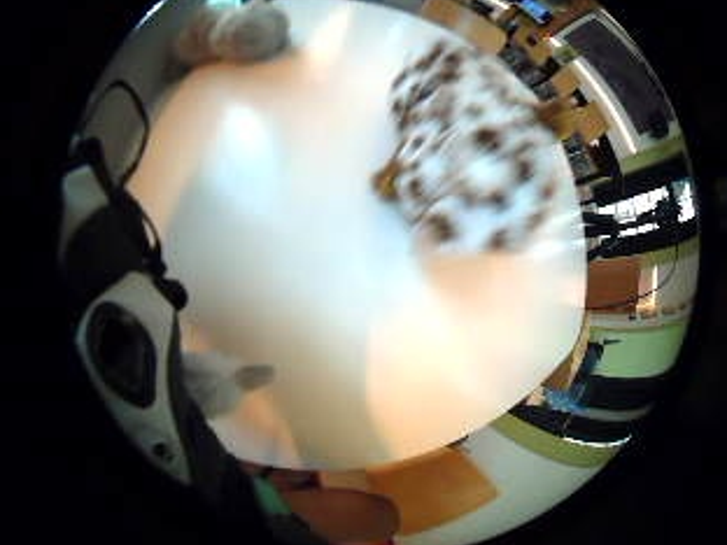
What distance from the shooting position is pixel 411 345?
130 millimetres

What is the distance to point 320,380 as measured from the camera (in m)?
0.118

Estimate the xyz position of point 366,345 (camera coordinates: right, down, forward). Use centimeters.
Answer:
(0.2, 5.4, 12.4)

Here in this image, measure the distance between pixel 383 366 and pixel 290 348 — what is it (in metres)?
0.070

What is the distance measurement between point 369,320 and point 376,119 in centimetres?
17.2

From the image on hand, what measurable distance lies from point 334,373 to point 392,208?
5.20 inches

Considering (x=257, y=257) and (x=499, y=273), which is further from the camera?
(x=499, y=273)

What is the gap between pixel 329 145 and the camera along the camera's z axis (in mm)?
116

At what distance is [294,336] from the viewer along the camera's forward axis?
0.115 m

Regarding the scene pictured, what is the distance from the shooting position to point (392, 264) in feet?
0.419

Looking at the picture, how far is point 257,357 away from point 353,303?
82 millimetres

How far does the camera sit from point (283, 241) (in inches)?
4.42

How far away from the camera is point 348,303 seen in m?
0.122

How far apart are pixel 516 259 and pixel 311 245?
21.0 cm

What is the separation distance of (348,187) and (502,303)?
0.183 m

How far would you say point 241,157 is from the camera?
103 mm

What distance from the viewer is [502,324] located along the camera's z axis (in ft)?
0.481

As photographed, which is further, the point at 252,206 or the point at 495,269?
the point at 495,269

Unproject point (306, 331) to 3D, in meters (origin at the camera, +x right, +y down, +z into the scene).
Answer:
(-0.039, 0.041, 0.116)

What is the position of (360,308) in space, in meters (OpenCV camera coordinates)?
(-0.003, 0.026, 0.123)
